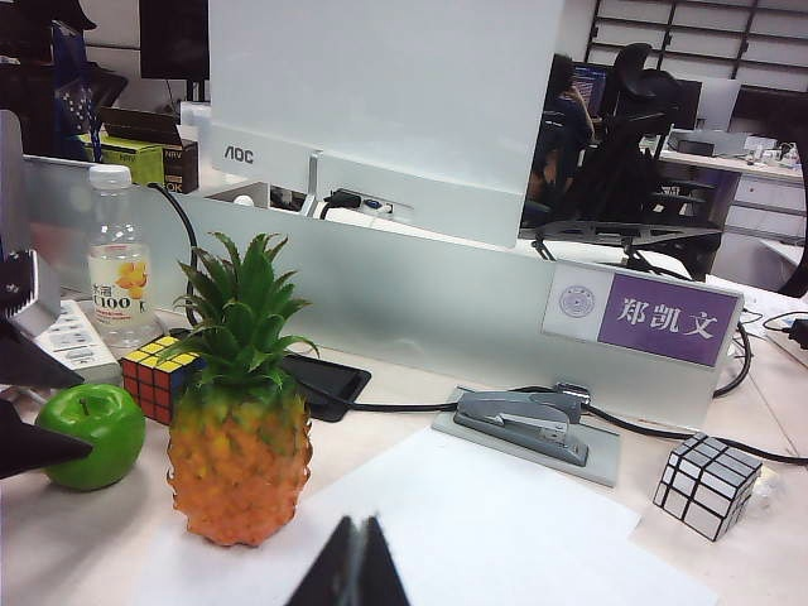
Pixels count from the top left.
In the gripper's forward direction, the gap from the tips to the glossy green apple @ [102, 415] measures 26 cm.
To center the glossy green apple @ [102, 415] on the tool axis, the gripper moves 23 cm left and 22 cm down.
